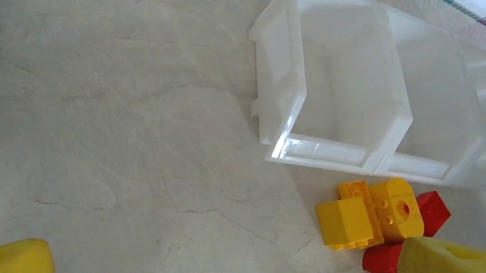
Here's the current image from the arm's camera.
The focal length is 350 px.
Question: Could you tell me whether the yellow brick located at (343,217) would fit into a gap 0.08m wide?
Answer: Yep.

